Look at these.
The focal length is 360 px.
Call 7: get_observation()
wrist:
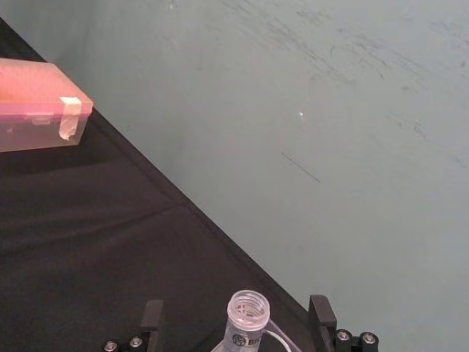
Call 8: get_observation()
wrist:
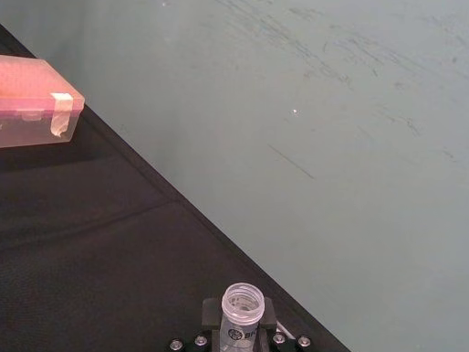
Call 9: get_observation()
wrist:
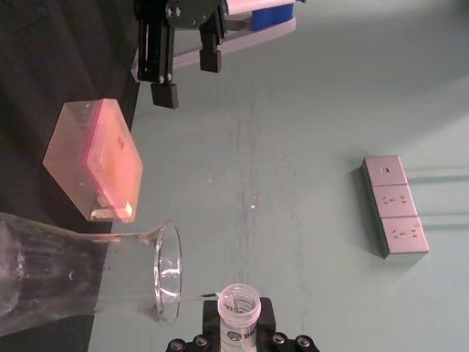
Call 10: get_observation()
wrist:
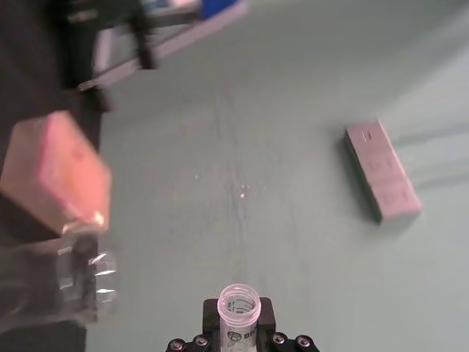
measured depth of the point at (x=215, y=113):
0.995 meters
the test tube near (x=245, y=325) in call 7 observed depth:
0.146 meters
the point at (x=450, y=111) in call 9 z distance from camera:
0.992 meters
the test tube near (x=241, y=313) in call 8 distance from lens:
0.143 meters
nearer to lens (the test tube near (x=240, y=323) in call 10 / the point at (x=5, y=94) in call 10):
the test tube near (x=240, y=323) in call 10
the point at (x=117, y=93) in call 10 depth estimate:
1.089 meters
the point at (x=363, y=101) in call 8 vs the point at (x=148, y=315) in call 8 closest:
the point at (x=148, y=315) in call 8
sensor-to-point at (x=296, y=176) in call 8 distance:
0.703 meters
